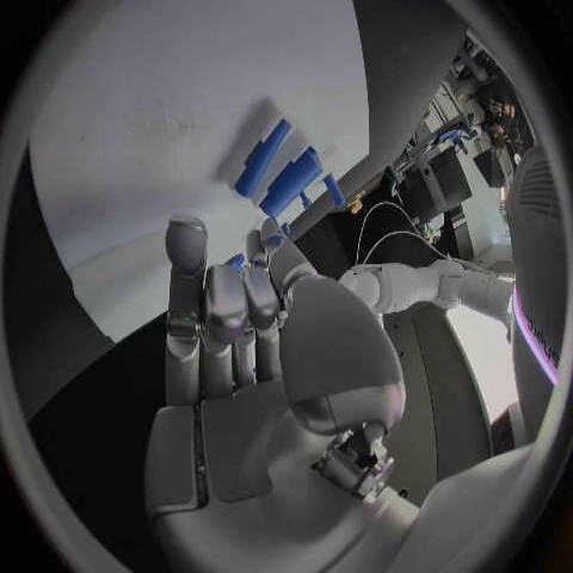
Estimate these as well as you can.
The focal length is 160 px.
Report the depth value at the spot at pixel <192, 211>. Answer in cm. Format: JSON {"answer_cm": 11.5}
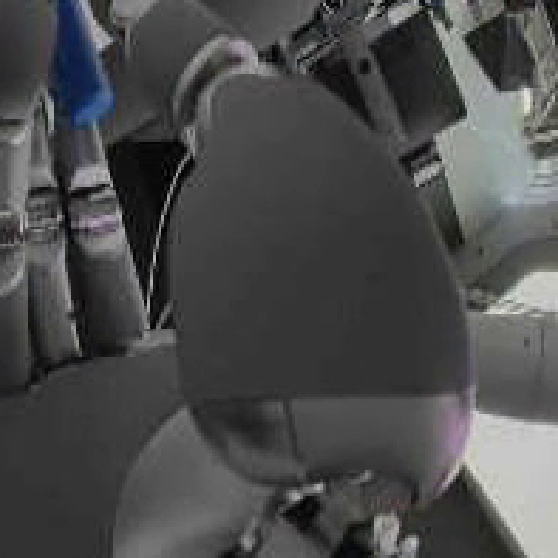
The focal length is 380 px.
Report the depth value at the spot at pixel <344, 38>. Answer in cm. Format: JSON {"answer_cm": 104.8}
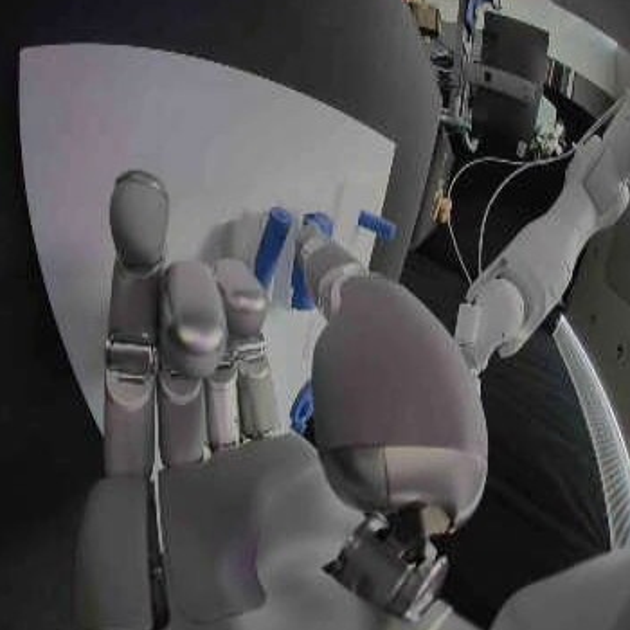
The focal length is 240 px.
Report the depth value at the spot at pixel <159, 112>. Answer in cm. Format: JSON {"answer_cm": 7.6}
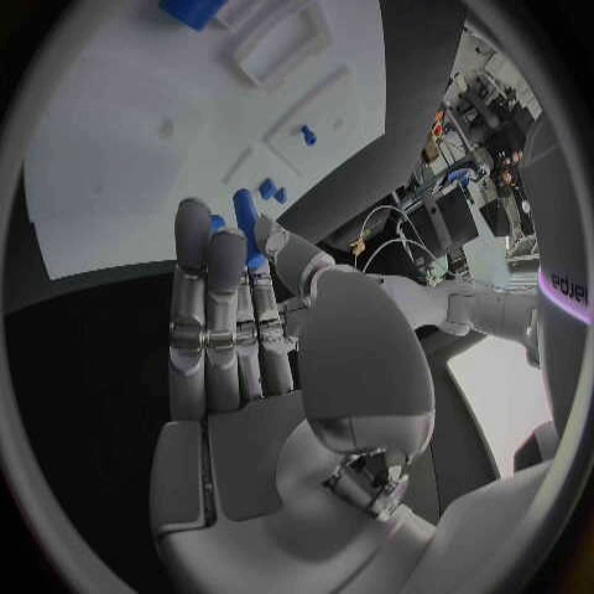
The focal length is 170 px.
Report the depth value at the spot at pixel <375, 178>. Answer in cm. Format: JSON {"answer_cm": 38.1}
